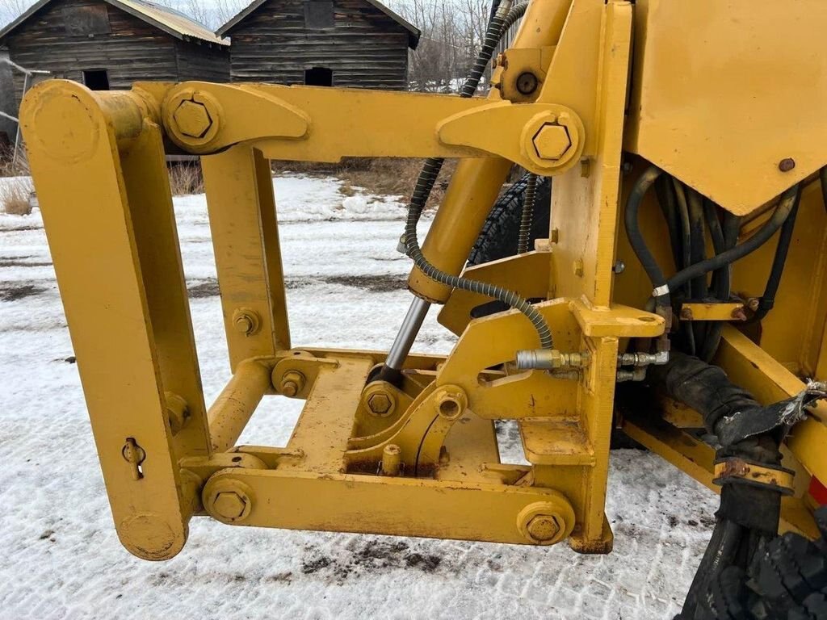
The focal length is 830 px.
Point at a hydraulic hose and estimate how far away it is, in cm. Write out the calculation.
Location: (640, 237)
Endpoints: (641, 174), (657, 305)
Size in pixels = √((657 − 641)² + (305 − 174)²) = 132 px
Actual size ≈ 26.7 cm
Distance from the camera = focal length × actual size / size in pixels = 830 × 26.7 / 132 = 167.9 cm
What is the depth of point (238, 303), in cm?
236.6
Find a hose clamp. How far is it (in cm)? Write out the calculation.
Location: (753, 475)
Endpoints: (715, 468), (792, 481)
Size in pixels = √((792 − 715)² + (481 − 468)²) = 78 px
Actual size ≈ 14.0 cm
Distance from the camera = focal length × actual size / size in pixels = 830 × 14.0 / 78 = 149.0 cm
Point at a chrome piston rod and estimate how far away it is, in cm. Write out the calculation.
Location: (407, 334)
Endpoints: (390, 370), (423, 299)
Size in pixels = √((423 − 390)² + (370 − 299)²) = 78 px
Actual size ≈ 21.0 cm
Distance from the camera = focal length × actual size / size in pixels = 830 × 21.0 / 78 = 223.5 cm
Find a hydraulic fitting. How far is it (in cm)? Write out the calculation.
Location: (550, 359)
Endpoints: (517, 359), (588, 359)
Size in pixels = 588 − 517 = 71 px
Actual size ≈ 14.8 cm
Distance from the camera = focal length × actual size / size in pixels = 830 × 14.8 / 71 = 173.0 cm
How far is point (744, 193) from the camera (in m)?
1.587
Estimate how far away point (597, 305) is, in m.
1.688
